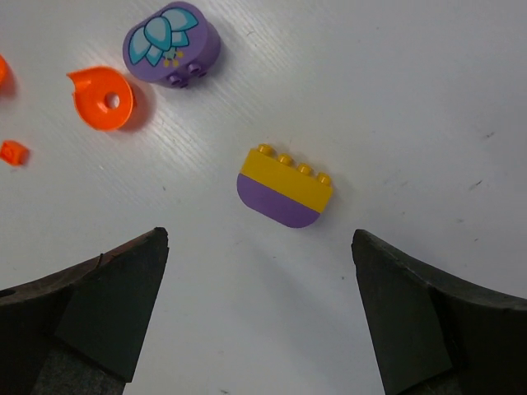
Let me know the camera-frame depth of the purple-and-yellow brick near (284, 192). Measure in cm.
22.4 centimetres

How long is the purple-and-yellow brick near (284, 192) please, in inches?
2.5 inches

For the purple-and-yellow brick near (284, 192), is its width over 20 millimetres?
Yes

